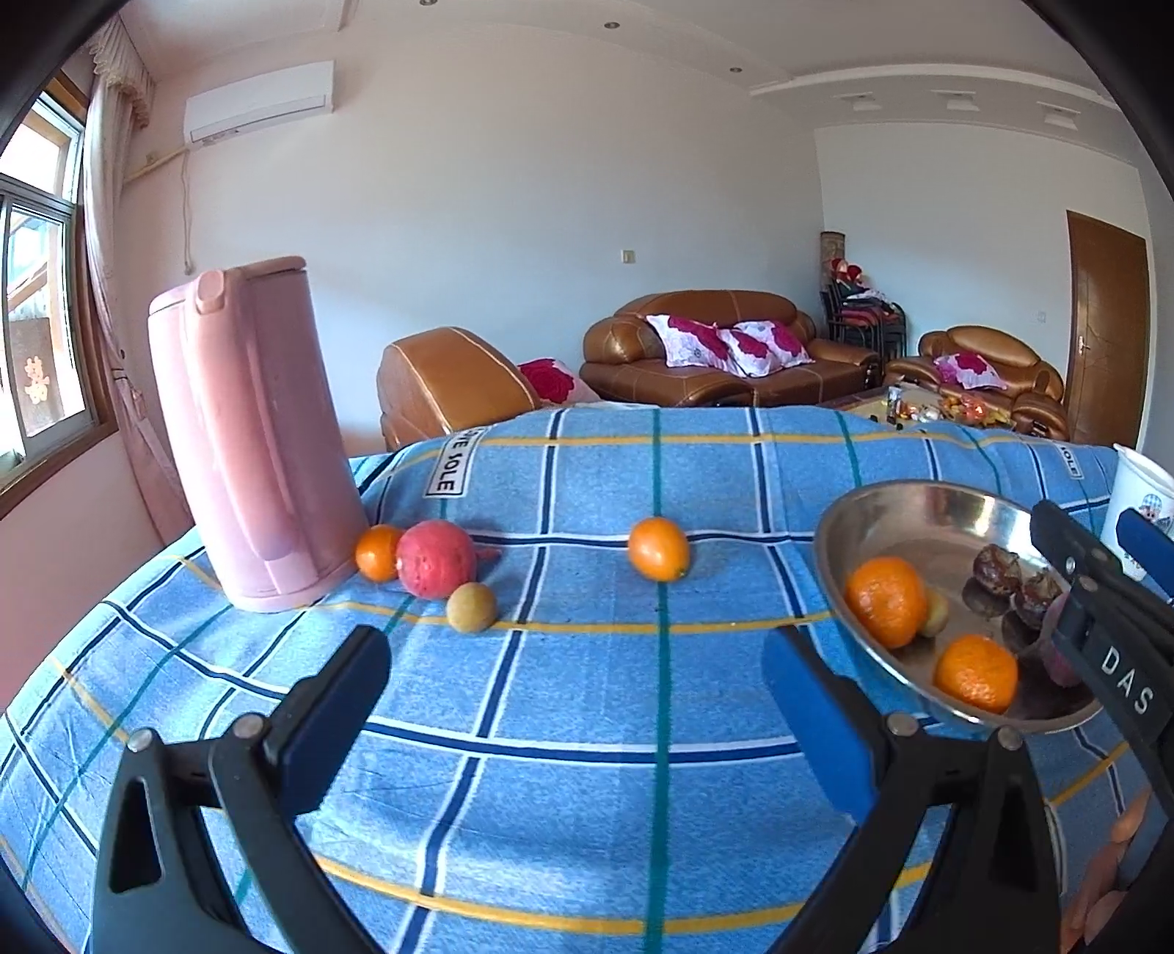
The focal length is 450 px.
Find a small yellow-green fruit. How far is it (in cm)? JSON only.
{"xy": [471, 605], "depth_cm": 23.0}
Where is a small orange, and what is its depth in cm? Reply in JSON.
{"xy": [377, 552], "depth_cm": 27.5}
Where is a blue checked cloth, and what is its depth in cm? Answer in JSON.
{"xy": [587, 741], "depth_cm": 17.1}
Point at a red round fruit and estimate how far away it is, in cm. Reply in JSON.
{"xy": [436, 558], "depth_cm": 24.9}
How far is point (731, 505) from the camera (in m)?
0.304
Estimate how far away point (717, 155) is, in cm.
257.2
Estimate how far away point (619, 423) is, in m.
0.343
